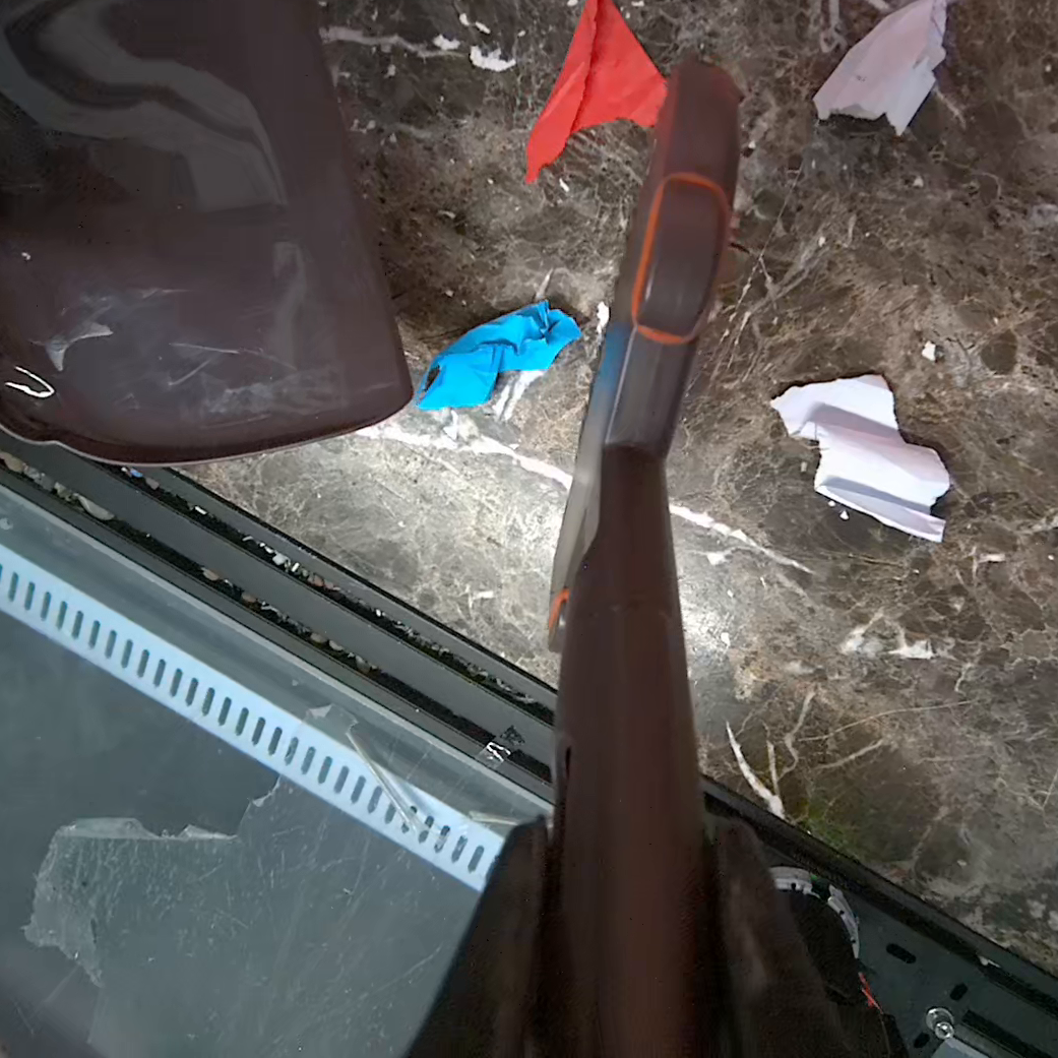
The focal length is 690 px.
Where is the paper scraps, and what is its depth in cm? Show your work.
Position in the image: (862, 444)
Endpoints: (813, 382), (924, 539)
Span in the image = sqrt((924 - 813)**2 + (539 - 382)**2) = 192 px
Physical span ~ 8.2 cm
Depth = focal length * physical span / span in the image = 690 * 8.2 / 192 = 29.5 cm
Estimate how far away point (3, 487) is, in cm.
39.0
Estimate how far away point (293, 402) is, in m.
0.274
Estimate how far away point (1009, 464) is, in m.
0.311
